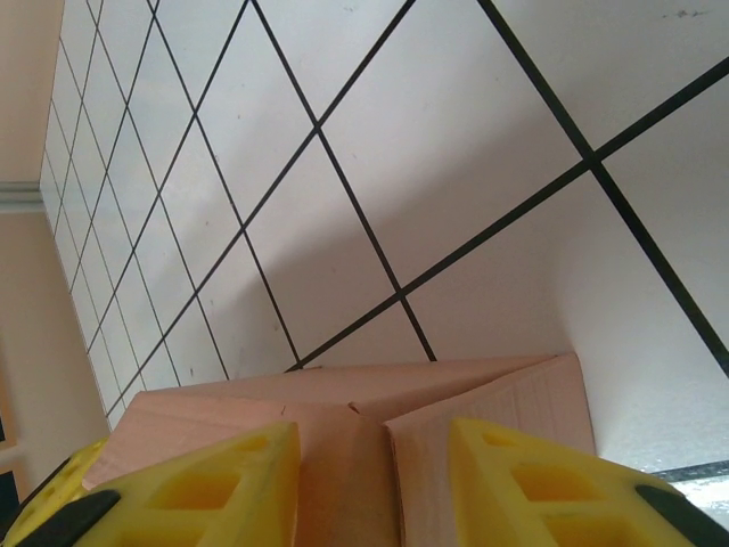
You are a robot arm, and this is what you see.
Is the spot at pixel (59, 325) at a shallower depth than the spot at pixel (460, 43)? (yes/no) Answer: No.
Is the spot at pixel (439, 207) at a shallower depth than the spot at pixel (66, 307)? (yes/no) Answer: Yes.
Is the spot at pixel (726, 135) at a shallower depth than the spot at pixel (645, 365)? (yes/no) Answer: Yes.
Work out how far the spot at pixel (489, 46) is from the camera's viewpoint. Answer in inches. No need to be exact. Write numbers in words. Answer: Seven inches.
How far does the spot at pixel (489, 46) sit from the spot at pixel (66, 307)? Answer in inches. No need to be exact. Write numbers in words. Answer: Thirty-one inches.
